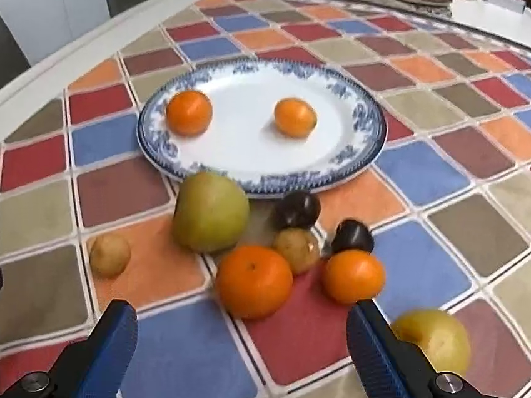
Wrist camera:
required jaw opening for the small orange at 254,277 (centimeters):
4
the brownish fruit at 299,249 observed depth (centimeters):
22
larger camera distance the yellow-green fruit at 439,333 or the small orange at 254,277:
small orange
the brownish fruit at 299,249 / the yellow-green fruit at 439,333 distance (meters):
0.09
